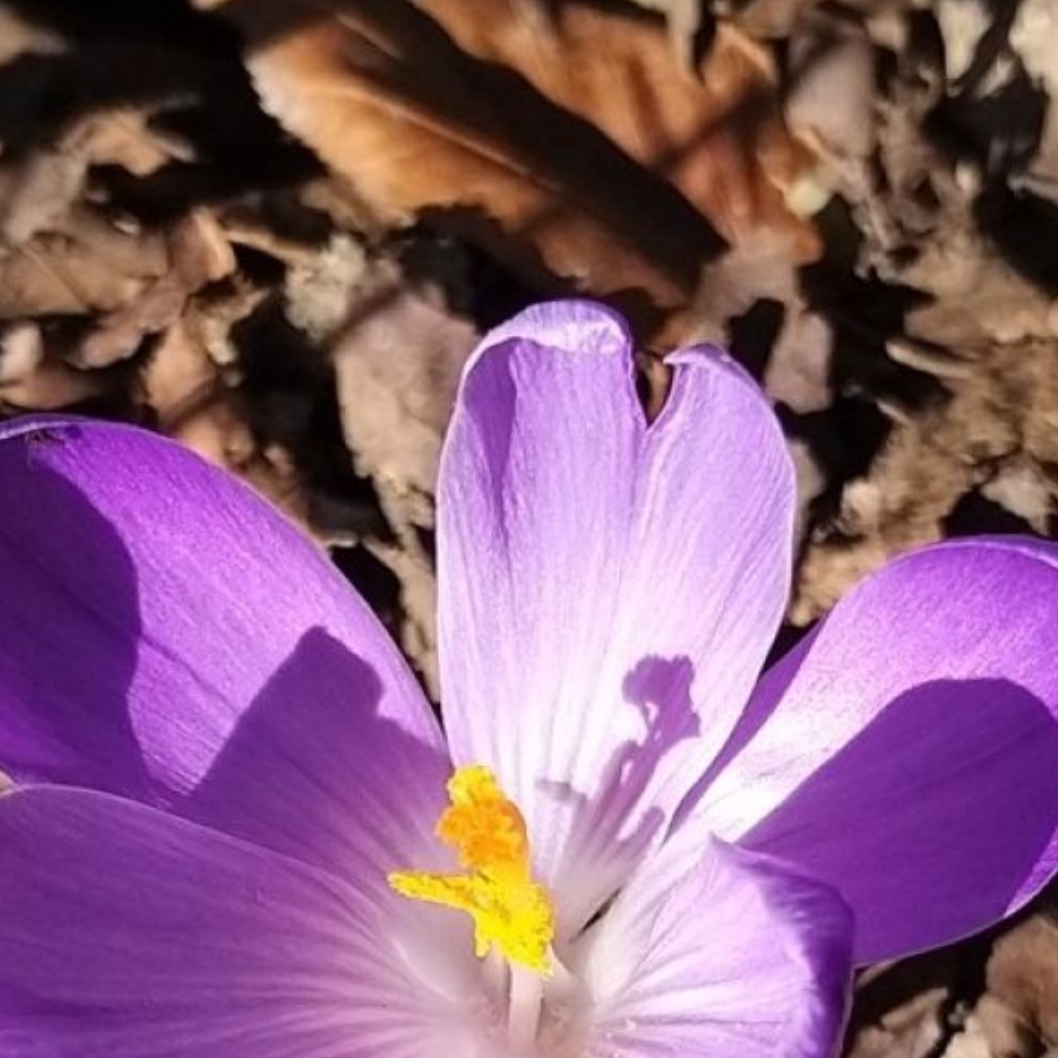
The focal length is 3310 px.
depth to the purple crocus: 18.0 cm.
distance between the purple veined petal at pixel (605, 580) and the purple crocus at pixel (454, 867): 1.8 cm.
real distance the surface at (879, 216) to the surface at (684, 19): 1.8 cm.
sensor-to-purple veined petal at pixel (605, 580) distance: 17.6 cm.
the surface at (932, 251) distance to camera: 21.3 cm.
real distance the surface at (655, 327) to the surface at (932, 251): 1.9 cm.
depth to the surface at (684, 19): 21.0 cm.
